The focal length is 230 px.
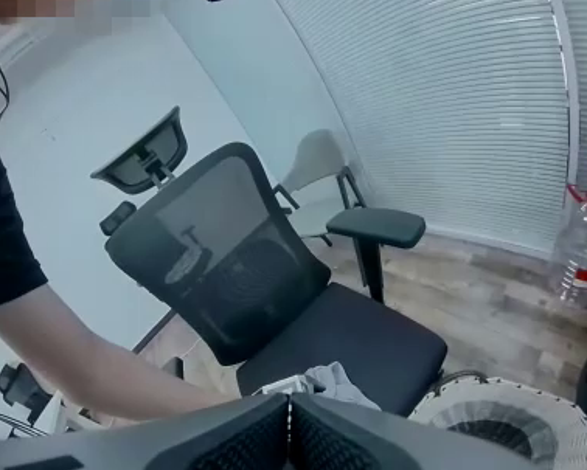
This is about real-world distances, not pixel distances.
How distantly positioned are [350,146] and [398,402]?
1423mm

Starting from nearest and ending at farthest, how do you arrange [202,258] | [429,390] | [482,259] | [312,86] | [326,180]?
[429,390], [202,258], [482,259], [312,86], [326,180]

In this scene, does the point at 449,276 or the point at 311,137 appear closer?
the point at 449,276

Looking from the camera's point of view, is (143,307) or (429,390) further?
(143,307)

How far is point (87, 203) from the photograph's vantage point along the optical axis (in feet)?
5.570

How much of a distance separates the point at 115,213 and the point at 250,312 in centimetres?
178.5

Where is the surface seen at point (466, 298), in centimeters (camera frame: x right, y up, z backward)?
(80.8, -26.6, -91.5)

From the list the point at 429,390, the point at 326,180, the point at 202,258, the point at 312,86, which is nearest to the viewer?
the point at 429,390

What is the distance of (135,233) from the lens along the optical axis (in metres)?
0.612

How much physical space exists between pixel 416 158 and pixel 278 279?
3.244 feet

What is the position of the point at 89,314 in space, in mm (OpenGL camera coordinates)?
(-1914, -652, -1699)

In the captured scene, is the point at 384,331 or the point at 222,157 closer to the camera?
the point at 384,331

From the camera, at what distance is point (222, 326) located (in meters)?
0.688

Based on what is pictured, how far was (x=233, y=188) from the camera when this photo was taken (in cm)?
71.0

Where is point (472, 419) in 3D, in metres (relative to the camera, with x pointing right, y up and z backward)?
(0.530, -0.510, -0.445)

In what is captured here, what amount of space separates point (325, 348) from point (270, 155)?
2.006 meters

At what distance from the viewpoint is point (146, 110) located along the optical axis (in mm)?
1867

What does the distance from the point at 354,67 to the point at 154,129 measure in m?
0.982

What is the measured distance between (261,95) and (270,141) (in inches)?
17.44

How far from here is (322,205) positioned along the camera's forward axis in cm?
140.5

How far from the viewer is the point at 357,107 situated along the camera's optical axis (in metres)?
1.239

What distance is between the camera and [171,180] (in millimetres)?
668

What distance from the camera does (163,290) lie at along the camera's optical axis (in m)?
0.645
